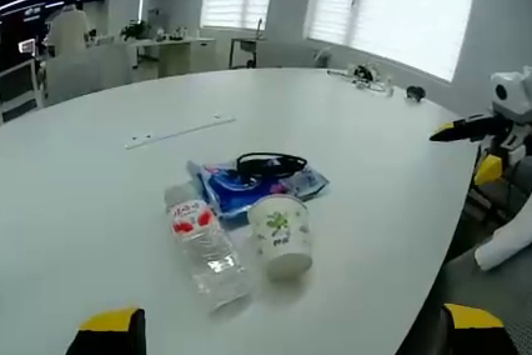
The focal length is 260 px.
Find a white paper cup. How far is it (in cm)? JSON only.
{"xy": [277, 216], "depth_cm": 29.3}
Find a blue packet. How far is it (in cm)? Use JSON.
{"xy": [230, 195], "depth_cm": 36.2}
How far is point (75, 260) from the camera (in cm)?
24.3
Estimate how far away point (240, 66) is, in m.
3.16
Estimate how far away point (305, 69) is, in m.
1.58
